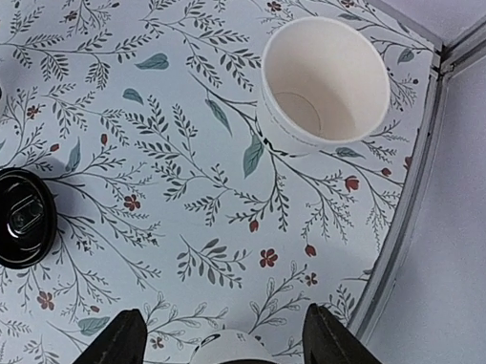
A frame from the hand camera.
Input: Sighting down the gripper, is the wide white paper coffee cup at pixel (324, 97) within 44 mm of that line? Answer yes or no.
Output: no
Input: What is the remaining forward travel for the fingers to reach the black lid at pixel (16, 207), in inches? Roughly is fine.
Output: Approx. 6 in.
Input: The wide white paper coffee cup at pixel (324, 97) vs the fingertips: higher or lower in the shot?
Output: In the shot, the wide white paper coffee cup at pixel (324, 97) appears higher than the fingertips.
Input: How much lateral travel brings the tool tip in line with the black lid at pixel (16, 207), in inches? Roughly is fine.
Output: 7 in to the left, approximately.
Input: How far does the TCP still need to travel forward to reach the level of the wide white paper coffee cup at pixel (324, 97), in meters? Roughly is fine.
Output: That'd be 0.20 m.
